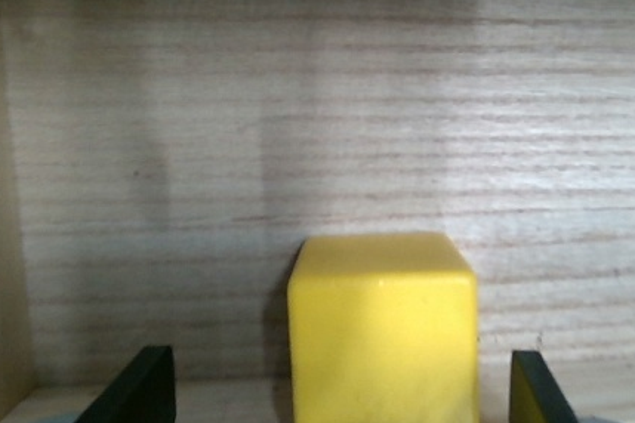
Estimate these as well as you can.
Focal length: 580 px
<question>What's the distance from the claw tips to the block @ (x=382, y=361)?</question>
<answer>13 mm</answer>
